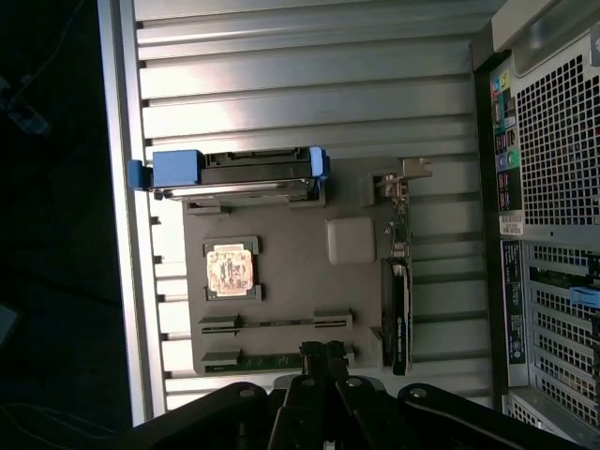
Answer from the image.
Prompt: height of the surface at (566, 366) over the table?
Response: 69 mm

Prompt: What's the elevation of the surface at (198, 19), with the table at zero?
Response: 0 mm

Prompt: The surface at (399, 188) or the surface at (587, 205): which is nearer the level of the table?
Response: The surface at (399, 188)

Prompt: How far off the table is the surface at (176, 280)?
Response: 0 mm

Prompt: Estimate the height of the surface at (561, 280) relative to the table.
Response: 69 mm

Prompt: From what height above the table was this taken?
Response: 370 mm

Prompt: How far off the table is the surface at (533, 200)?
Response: 71 mm

